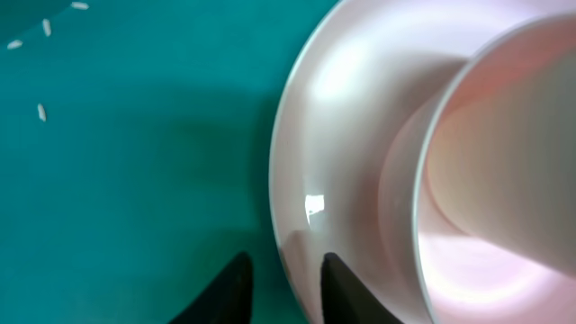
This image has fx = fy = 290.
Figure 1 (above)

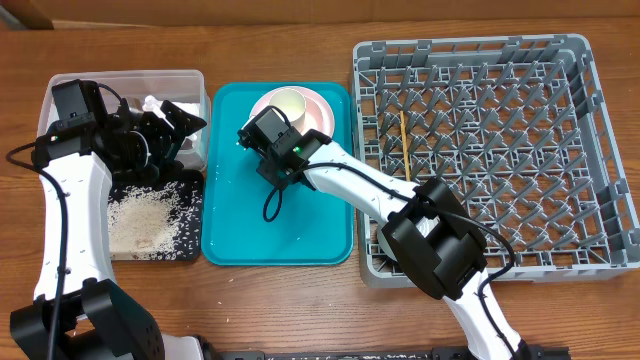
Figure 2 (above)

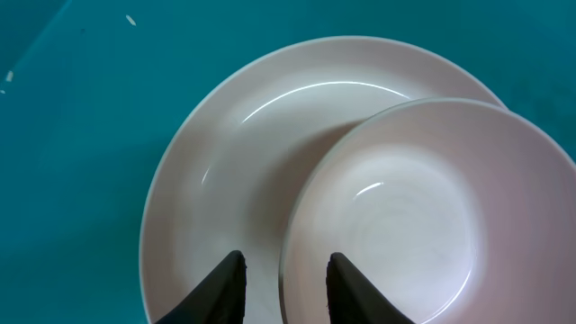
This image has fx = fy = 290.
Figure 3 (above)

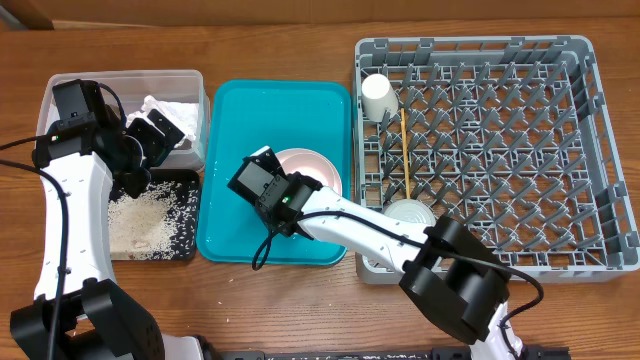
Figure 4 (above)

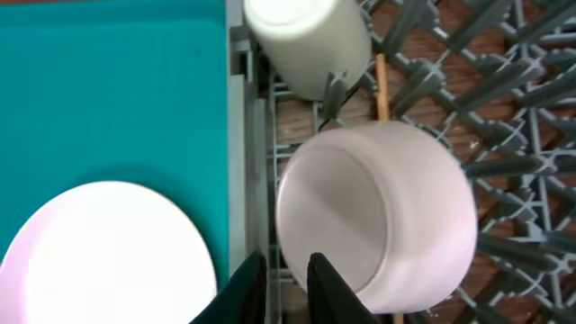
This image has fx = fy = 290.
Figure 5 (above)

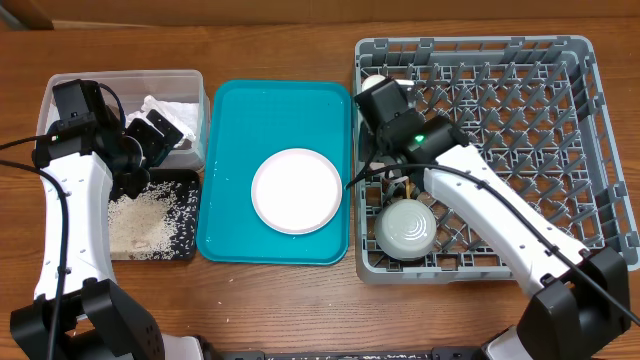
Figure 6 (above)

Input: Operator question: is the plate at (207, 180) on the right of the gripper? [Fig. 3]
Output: no
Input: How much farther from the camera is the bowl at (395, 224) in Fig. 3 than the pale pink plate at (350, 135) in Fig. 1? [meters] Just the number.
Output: 0.021
